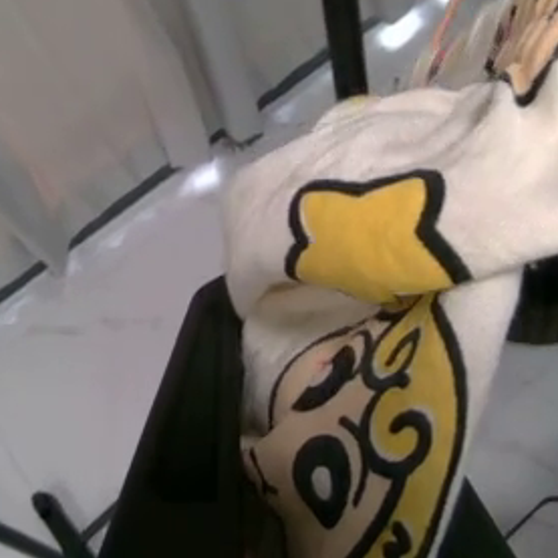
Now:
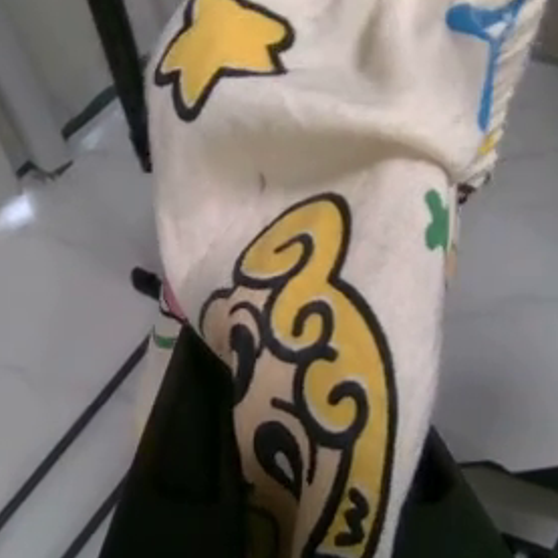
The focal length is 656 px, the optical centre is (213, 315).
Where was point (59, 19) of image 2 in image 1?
out of view
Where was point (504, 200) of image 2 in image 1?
out of view
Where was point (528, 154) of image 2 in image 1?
out of view
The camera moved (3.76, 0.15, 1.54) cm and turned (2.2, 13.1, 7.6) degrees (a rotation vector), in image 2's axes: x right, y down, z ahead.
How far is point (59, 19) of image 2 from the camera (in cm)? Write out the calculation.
Match in image 1: out of view, so can't triangulate
Depth by eye ≈ 143.7 cm
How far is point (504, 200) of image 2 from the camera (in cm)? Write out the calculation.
Match in image 1: out of view, so can't triangulate
Depth by eye ≈ 133.5 cm
